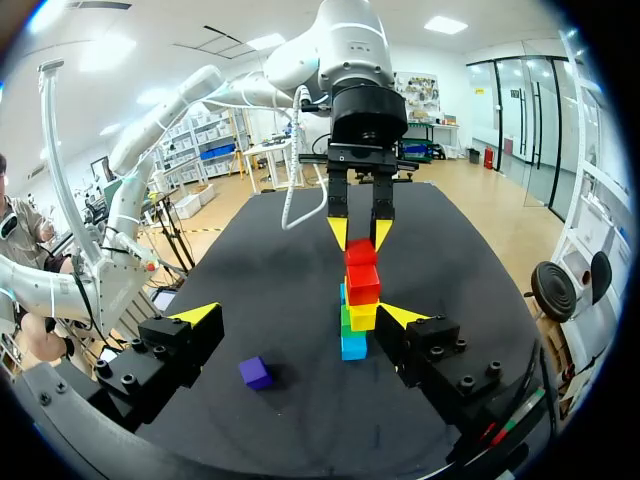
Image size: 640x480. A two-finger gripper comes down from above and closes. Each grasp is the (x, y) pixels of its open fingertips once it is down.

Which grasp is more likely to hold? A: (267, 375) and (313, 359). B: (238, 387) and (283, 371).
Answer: B

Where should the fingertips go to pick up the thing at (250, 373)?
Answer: [[241, 383], [277, 368]]

